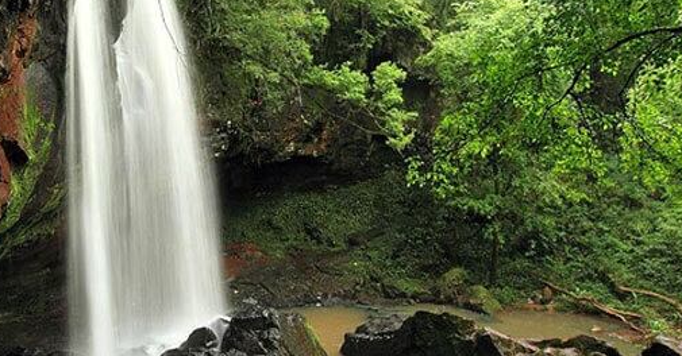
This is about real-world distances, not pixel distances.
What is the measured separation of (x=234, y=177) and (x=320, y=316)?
201 inches

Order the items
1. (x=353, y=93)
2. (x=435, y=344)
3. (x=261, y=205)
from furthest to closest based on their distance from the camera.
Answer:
1. (x=261, y=205)
2. (x=353, y=93)
3. (x=435, y=344)

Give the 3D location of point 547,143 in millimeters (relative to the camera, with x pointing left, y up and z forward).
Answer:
(-2211, 369, 5953)

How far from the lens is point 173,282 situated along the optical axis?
1223 centimetres

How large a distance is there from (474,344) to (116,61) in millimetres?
8717

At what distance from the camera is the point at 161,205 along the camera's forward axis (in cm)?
1200

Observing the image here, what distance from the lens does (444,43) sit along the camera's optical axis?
13.5 m

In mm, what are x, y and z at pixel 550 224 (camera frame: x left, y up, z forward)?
(-5806, -1305, 15417)

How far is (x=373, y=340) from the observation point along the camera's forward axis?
8.95 m

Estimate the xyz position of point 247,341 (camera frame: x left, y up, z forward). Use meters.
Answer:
(1.43, -2.51, 8.06)

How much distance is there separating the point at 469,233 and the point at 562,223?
3037mm

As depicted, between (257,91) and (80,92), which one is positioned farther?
(257,91)

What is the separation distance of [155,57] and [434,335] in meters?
8.50

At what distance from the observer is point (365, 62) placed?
16934 millimetres

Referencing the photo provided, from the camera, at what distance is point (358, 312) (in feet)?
42.4

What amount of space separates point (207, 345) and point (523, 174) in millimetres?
8944

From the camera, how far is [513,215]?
15687mm

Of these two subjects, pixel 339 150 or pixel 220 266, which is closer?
pixel 220 266

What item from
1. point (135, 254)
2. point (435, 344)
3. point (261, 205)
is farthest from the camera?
point (261, 205)

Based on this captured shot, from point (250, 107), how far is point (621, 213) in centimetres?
1226

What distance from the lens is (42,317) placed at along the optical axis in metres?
10.8

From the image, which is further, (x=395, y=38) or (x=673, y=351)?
(x=395, y=38)

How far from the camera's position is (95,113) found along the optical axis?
9.47 metres
